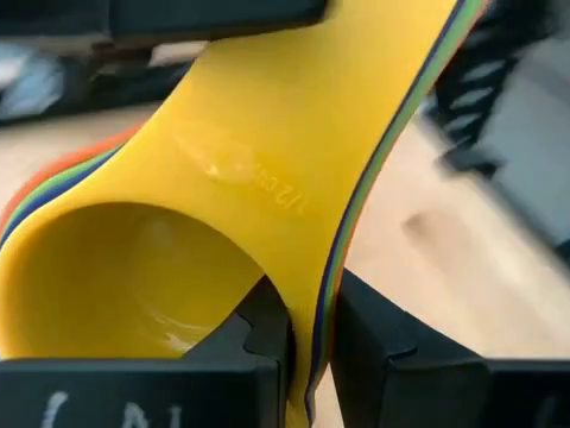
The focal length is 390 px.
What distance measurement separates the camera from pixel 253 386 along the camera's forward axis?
0.034 metres

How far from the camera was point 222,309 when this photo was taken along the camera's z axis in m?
0.116

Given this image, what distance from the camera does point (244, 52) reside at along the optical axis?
6.9 cm

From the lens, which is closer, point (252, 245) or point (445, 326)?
point (252, 245)

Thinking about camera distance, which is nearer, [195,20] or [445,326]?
[195,20]

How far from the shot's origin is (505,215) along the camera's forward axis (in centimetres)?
33.9

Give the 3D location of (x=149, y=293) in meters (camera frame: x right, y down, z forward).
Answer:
(-0.041, 0.024, 0.114)

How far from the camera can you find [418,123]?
43.4cm

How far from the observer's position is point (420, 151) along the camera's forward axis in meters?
0.400

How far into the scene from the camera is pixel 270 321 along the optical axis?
70 mm

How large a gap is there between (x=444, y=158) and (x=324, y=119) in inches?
14.10

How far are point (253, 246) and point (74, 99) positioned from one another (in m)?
0.444

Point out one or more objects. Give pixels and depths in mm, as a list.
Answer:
- bowls (311, 312): 77 mm

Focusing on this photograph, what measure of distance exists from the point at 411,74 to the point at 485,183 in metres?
0.338

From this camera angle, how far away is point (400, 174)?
1.230ft

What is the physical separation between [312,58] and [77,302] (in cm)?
8.6

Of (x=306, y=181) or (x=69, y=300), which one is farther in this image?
(x=69, y=300)

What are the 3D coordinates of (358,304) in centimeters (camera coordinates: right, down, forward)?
(1.5, 1.8, 7.7)
